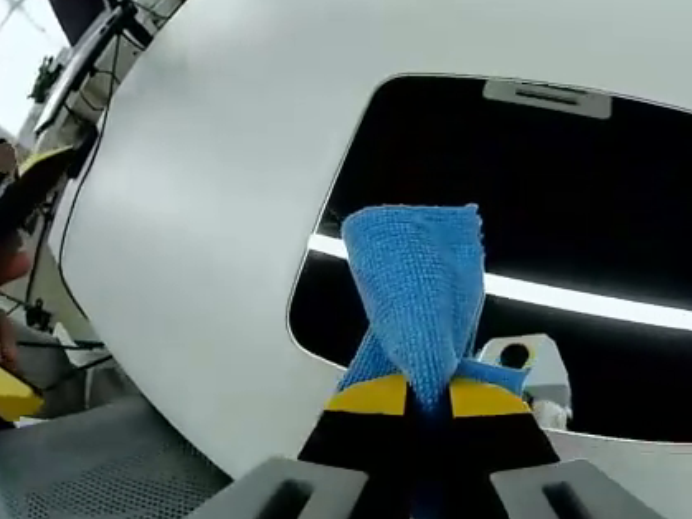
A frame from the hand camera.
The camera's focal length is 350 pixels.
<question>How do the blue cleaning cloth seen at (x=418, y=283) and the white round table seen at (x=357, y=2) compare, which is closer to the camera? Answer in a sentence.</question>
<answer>It's the blue cleaning cloth.</answer>
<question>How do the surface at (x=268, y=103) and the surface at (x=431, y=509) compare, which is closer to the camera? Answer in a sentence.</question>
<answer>It's the surface at (x=431, y=509).</answer>
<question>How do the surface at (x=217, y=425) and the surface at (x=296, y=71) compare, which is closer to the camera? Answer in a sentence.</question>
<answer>It's the surface at (x=217, y=425).</answer>
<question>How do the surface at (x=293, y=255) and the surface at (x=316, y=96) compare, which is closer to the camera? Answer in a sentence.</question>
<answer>It's the surface at (x=293, y=255).</answer>
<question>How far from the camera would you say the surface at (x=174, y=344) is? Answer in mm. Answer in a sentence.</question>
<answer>It's about 207 mm away.</answer>
